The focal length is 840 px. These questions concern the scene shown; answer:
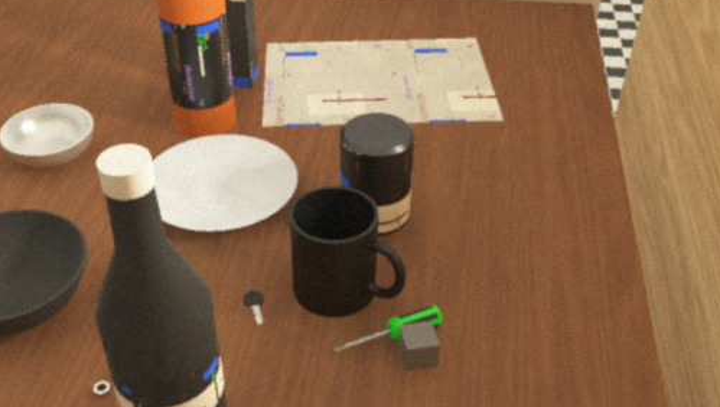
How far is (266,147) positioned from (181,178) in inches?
4.08

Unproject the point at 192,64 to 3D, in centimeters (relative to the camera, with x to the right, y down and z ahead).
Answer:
(-19.0, -15.8, 94.5)

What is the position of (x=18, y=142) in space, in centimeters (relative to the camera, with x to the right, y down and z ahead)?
(-40.6, -7.3, 97.2)

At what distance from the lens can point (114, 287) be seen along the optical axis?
1.646 feet

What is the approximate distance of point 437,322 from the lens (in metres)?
0.76

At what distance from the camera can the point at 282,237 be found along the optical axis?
0.87 metres

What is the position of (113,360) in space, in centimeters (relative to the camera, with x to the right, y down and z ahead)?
(-15.9, 10.1, 52.8)

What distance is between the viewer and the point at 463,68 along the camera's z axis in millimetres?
1143

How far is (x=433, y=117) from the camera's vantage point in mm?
1049

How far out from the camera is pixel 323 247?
2.386ft

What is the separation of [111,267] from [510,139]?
0.62 m

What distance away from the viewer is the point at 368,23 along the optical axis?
48.90 inches

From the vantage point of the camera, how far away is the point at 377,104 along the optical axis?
107.1 cm

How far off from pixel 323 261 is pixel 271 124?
339 mm

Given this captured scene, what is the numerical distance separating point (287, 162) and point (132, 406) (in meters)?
0.43

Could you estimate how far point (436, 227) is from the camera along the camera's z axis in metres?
0.89

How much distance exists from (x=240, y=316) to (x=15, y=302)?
219 millimetres
